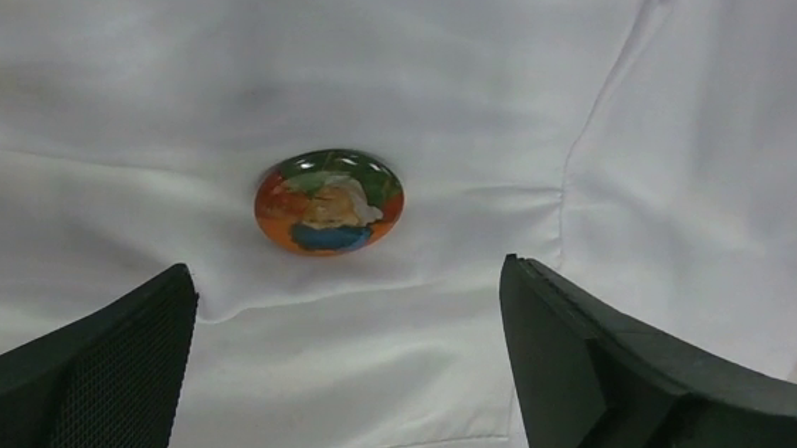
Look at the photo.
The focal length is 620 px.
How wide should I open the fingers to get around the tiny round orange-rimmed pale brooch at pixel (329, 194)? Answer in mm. 44
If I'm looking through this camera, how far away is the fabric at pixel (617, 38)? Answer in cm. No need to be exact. 20
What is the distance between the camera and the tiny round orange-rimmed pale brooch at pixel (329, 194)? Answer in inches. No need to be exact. 7
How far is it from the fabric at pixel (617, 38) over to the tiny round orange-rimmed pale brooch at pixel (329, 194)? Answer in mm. 105
